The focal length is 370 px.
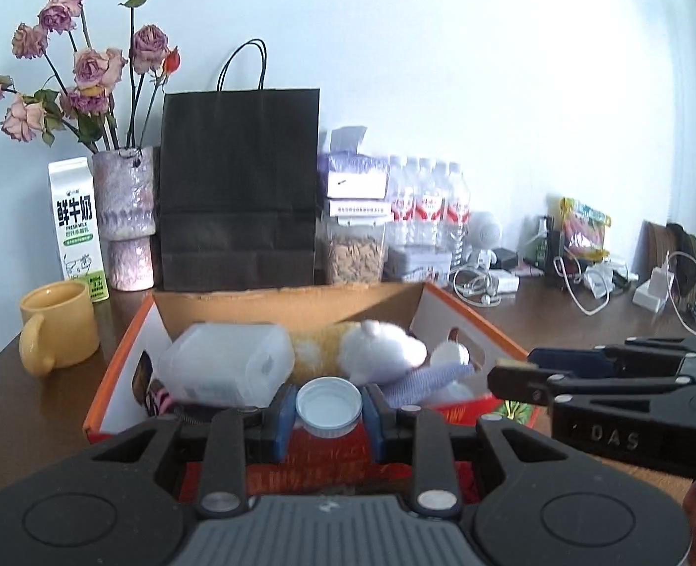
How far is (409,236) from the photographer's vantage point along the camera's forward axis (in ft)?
2.280

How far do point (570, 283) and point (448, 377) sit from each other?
662 mm

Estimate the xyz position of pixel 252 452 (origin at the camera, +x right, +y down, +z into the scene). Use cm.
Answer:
(-2.6, 4.6, 9.1)

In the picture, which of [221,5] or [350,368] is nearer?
[350,368]

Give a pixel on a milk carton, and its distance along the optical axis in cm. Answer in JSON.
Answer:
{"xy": [77, 229], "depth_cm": 45.1}

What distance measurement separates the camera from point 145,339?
30.4cm

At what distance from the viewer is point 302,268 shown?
602 millimetres

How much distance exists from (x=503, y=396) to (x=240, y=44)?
67.8 centimetres

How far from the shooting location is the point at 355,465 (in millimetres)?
217

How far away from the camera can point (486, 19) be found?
627 mm

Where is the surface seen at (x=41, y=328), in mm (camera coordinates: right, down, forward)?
(-321, 43, 290)

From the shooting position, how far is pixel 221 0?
0.512 m

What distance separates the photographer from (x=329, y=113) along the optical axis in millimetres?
635

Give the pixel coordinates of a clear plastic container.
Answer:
(228,362)

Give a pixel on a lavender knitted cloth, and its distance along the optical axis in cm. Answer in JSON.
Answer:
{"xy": [424, 380], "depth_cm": 23.5}

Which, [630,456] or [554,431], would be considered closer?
[630,456]

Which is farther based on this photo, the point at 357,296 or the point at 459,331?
the point at 357,296

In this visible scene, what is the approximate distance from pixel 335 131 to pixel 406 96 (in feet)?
0.540

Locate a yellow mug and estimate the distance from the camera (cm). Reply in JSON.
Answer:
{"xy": [59, 330], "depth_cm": 31.0}

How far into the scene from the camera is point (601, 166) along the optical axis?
0.810 m

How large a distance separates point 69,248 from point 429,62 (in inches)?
28.69

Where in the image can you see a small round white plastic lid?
(329, 405)
